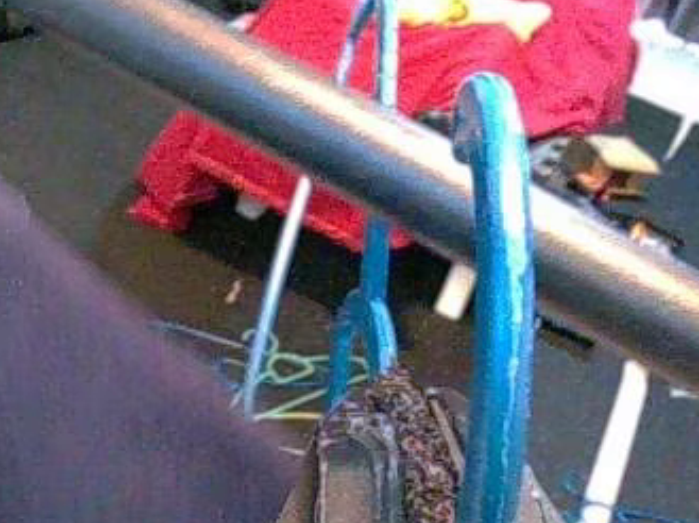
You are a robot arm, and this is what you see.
range to the point at 432,475 (metres): 0.087
depth at the point at 496,309 (metres): 0.067
more distant: the point at 513,49 or the point at 447,451: point at 513,49
